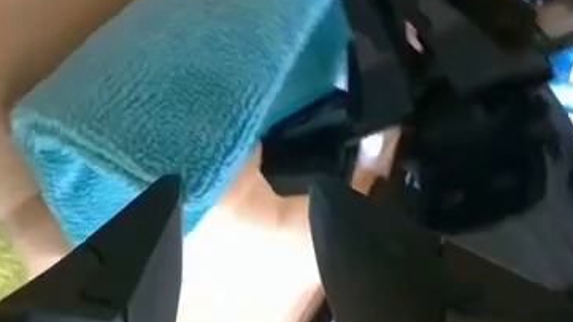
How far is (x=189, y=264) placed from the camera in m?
0.256

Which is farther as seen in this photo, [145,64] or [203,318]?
[203,318]

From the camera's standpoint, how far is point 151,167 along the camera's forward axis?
12.0 cm

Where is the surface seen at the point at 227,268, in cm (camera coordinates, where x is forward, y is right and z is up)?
(29.7, -3.5, -6.1)

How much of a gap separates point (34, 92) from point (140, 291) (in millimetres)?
77

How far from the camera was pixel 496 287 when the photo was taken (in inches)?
2.65

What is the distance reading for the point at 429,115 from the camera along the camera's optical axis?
0.220 m

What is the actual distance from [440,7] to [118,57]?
0.129 meters

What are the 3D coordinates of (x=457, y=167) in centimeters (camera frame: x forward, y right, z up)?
(22.3, 6.9, -0.2)

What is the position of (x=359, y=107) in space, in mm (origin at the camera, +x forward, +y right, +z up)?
(222, 30, 23)

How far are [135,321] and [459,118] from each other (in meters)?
0.180

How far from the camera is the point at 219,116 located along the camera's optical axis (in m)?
0.132

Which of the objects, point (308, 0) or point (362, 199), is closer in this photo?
point (362, 199)

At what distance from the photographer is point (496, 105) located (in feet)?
0.703

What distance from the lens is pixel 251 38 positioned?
0.476 feet

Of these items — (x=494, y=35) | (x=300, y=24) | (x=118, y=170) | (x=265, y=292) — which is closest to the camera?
(x=118, y=170)

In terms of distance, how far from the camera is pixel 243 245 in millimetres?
306

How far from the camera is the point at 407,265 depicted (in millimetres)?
72

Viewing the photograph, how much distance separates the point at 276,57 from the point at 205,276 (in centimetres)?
16.2

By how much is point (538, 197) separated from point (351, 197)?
0.466ft

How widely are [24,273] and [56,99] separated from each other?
0.193ft

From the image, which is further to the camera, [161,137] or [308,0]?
[308,0]

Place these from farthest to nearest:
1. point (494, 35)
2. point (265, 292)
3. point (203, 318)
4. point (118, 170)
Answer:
point (265, 292)
point (203, 318)
point (494, 35)
point (118, 170)
